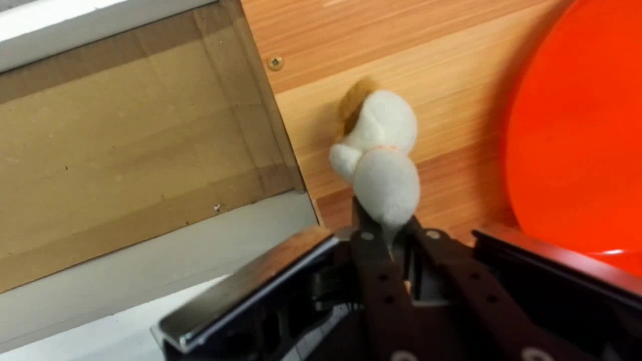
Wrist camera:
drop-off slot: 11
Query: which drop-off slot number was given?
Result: The drop-off slot is 11.
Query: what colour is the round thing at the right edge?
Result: bright orange-red
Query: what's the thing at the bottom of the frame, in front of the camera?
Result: a robot gripper
Query: Is the spot at (604, 118) nearer the camera than the spot at (91, 238) is? Yes or no?
Result: Yes.
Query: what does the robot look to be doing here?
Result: picking up or moving a soft toy
Query: The spot at (243, 277) and the spot at (290, 108): how much farther off is the second one? (in cm)
Result: Taking the spot at (243, 277) as the reference, the spot at (290, 108) is farther away by 8.8 centimetres.
Query: The spot at (214, 79) closer than the plush toy at (388, 180)? Yes or no?
Result: No.
